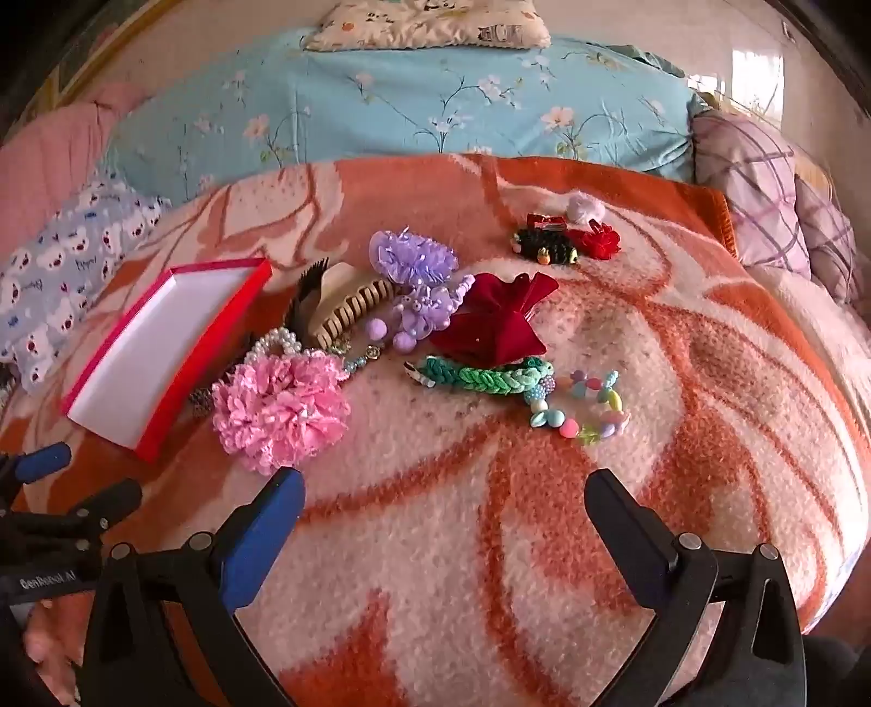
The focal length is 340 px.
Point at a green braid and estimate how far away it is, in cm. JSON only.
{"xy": [521, 376], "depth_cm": 18.4}
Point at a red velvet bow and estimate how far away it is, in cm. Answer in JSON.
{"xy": [494, 335], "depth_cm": 21.5}
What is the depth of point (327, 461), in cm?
17.7
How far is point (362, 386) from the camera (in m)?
0.221
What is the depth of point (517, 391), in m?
0.188
